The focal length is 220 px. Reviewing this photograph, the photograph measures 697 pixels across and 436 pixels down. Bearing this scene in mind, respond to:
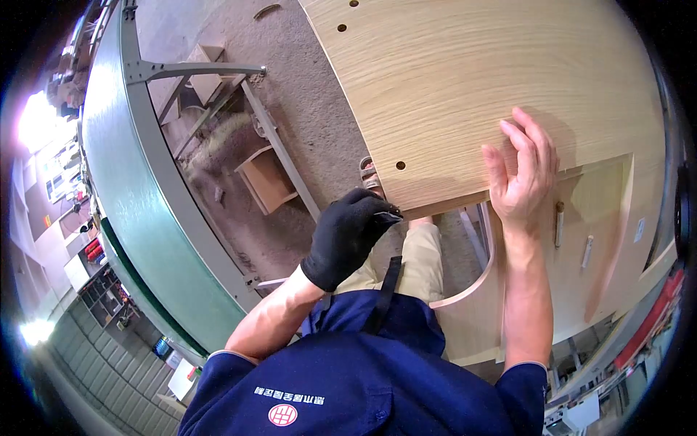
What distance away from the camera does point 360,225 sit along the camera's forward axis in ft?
0.82

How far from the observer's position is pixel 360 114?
0.25 m

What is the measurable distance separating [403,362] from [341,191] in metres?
1.07

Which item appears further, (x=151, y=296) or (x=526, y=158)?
(x=151, y=296)

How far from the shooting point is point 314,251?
0.909 feet

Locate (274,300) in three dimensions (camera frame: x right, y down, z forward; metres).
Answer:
(-0.108, 0.116, 0.287)

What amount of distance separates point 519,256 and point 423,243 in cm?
42.0

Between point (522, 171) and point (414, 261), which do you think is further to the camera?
point (414, 261)

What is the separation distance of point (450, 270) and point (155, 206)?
1491 mm

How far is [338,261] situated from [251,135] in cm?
126.9

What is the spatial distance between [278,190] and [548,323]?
1231 mm

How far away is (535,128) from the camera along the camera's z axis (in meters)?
0.17

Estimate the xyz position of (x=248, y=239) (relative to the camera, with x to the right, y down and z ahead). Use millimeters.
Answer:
(-805, 168, 1625)

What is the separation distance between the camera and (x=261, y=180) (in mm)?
1116

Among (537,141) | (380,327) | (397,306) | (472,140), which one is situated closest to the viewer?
(537,141)

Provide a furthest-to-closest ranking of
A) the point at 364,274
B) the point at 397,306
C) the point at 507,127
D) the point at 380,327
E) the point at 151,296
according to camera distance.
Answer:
the point at 151,296 > the point at 364,274 > the point at 397,306 > the point at 380,327 > the point at 507,127

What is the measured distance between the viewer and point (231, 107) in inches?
45.06

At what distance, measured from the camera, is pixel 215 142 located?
128.1cm

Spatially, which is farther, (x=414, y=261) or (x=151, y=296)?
(x=151, y=296)

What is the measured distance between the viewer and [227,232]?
5.458 ft

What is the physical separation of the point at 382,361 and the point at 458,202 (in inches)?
9.51

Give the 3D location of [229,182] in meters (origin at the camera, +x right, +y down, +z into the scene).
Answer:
(-0.864, -0.255, 1.416)

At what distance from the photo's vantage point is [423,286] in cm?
51.6
